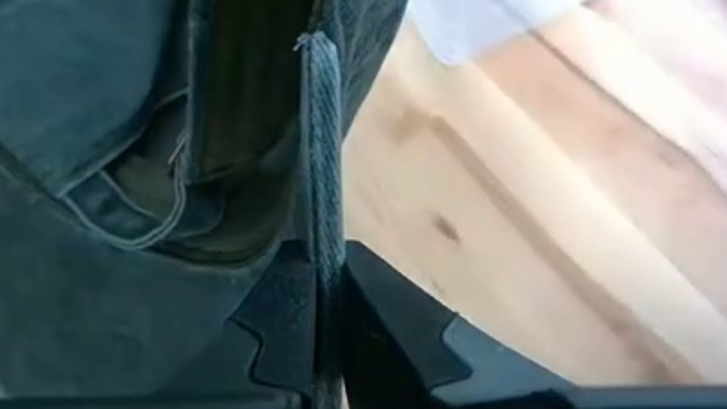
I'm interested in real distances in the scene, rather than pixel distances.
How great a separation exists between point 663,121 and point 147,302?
1.206 feet

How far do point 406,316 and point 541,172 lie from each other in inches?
13.90

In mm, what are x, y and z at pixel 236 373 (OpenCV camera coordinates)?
(-13, 18, 61)

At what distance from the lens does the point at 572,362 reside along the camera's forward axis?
0.373 meters

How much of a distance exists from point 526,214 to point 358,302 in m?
0.333

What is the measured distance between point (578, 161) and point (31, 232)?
343mm

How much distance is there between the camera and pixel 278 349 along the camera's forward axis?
0.220ft

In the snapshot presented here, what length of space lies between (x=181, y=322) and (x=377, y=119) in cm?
29.6

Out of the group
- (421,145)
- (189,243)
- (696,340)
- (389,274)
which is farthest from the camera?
(421,145)

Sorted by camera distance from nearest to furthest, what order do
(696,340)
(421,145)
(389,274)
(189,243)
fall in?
(389,274)
(189,243)
(696,340)
(421,145)

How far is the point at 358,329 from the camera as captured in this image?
0.289 ft

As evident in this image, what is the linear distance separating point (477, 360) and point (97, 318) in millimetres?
132

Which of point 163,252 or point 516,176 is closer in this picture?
point 163,252

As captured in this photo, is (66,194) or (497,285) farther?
(497,285)

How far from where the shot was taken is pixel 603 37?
439 millimetres

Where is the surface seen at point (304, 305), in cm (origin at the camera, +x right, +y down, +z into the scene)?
(-0.8, 1.3, 7.9)

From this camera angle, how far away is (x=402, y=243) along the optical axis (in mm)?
404

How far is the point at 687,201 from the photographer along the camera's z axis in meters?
0.397

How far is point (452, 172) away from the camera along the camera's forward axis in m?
0.417

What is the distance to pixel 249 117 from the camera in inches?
5.94

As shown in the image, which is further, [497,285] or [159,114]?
[497,285]

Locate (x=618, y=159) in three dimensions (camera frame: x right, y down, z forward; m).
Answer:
(0.163, -0.029, 0.409)

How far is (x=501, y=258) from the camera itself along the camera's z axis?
396 mm
